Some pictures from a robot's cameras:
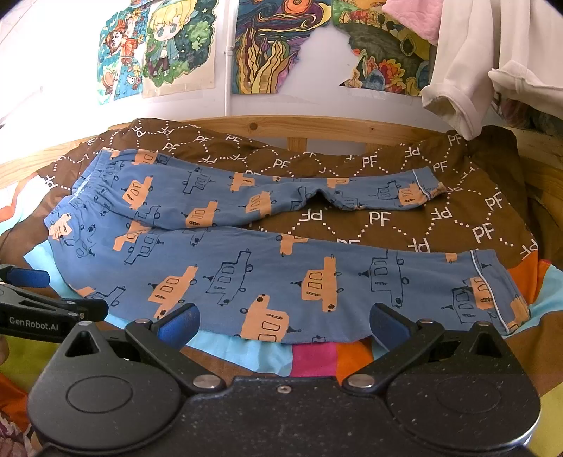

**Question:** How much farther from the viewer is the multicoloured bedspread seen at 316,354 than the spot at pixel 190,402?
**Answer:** 16.1 centimetres

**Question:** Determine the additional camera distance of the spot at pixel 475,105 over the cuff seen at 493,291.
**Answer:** 7.6 centimetres

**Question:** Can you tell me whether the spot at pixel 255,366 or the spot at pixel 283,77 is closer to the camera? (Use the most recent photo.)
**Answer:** The spot at pixel 255,366

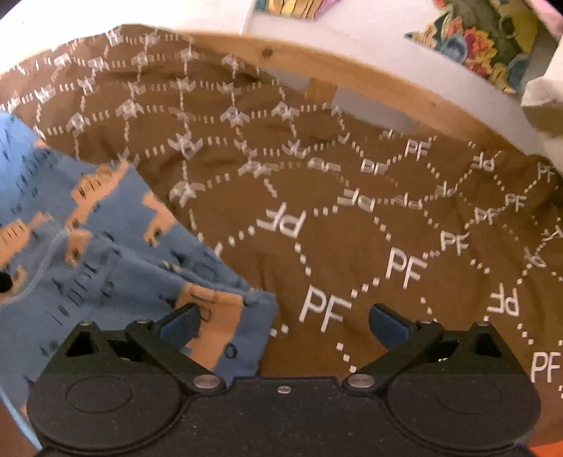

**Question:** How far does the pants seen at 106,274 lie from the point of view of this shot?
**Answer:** 15.0 centimetres

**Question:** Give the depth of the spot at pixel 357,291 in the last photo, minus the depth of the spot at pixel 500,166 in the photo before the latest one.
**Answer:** -17.6 centimetres

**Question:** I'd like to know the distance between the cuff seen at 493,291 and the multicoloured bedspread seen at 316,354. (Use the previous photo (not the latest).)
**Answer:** 19.7 centimetres

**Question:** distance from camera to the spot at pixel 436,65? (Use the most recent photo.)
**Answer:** 32.6 centimetres

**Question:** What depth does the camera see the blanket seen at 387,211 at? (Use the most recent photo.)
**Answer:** 22.3 centimetres

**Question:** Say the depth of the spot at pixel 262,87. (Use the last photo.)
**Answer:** 35.3 centimetres

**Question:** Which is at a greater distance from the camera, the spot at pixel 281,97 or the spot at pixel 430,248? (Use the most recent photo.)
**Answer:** The spot at pixel 281,97

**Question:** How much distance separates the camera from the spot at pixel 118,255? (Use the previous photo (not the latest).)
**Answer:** 33.6 centimetres

